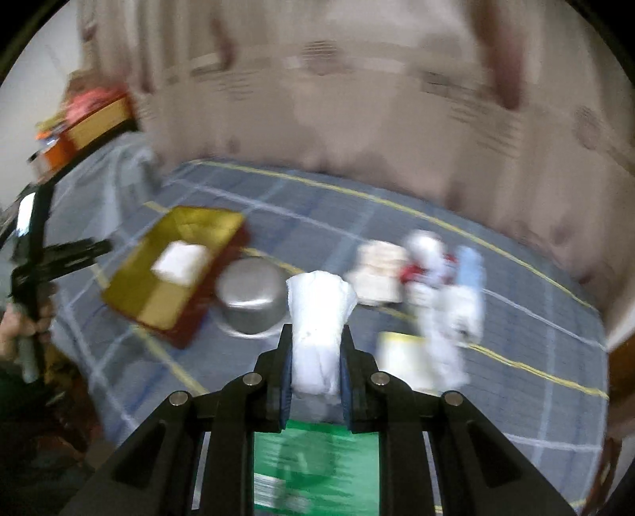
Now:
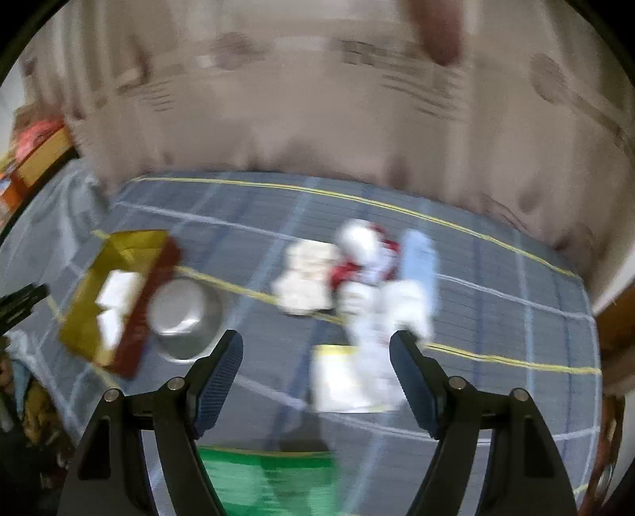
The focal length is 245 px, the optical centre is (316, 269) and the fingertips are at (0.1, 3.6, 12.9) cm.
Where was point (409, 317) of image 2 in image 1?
[465, 317]
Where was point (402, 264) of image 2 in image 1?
[458, 274]
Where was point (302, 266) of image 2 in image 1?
[373, 263]
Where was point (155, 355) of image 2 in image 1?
[215, 327]
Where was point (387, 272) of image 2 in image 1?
[446, 277]
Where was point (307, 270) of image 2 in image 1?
[379, 266]
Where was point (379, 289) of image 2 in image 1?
[439, 291]
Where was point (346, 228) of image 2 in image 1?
[414, 236]
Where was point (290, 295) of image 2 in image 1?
[362, 286]
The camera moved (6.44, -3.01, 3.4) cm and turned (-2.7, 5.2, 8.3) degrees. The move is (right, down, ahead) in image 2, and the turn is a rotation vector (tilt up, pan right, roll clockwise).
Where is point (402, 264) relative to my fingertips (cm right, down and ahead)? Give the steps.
Match in image 1: (458, 274)
Lens distortion: too large to triangulate
Estimated depth ≈ 29.5 cm
Right of the camera ≈ 10.8 cm
Down from the camera ≈ -0.6 cm
From the fingertips = (right, down, depth) - fingertips = (10.8, -0.6, 29.5) - (0.1, 3.6, 12.9) = (10.7, -4.2, 16.6) cm
If I closed now, would that point be between the fingertips? no
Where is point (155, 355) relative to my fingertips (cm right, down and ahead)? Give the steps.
Match in image 1: (215, 327)
Lens distortion: too large to triangulate
Estimated depth ≈ 26.4 cm
Right of the camera ≈ -21.8 cm
Down from the camera ≈ 11.7 cm
From the fingertips = (right, down, depth) - fingertips = (-21.8, 11.7, 26.4) - (0.1, 3.6, 12.9) = (-21.9, 8.1, 13.5) cm
If I closed now, would that point be between the fingertips? no
